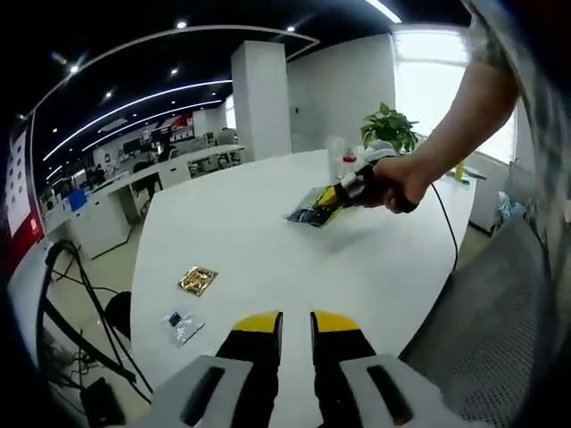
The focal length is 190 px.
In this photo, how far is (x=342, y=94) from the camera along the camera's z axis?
2368 millimetres

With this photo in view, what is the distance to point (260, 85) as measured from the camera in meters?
2.235

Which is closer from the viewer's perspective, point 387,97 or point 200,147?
point 387,97

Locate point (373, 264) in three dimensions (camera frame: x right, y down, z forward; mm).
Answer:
(132, 66, 291)

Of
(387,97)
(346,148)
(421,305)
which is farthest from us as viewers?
(387,97)

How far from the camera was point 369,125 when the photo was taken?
3.219 feet

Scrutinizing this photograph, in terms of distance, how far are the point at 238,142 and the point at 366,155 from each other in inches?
122.80

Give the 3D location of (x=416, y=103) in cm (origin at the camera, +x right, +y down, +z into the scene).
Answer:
(155.6, -154.2, 165.0)

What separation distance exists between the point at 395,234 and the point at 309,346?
0.939 ft

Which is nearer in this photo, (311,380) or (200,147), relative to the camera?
(311,380)

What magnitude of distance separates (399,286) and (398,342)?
96mm

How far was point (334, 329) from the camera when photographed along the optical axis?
8.4 centimetres

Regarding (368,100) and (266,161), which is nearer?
(266,161)

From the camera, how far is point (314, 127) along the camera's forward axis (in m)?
3.065

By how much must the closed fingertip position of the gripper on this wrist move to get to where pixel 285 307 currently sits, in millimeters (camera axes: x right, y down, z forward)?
(-8, 59, 111)

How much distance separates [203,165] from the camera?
3.741m

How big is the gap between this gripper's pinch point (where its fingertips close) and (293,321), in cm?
11.5

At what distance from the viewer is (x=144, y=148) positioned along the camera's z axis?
3784 mm

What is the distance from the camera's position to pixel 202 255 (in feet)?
1.115

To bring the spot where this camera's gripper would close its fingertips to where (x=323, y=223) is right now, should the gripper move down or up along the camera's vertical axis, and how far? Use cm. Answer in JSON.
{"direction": "up", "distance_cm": 5.3}

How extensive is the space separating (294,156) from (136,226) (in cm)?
274.5

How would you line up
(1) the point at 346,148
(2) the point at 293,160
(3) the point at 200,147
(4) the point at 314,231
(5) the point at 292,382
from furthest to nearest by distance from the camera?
1. (3) the point at 200,147
2. (2) the point at 293,160
3. (1) the point at 346,148
4. (4) the point at 314,231
5. (5) the point at 292,382

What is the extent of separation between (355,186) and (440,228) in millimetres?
257

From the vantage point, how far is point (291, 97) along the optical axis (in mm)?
3163

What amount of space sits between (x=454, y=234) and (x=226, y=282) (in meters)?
0.500

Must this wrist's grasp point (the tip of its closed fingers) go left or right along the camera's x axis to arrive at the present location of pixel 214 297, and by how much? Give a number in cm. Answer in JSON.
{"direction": "left", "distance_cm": 11.6}

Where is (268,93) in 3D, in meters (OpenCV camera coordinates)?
(-0.399, -2.021, 2.362)
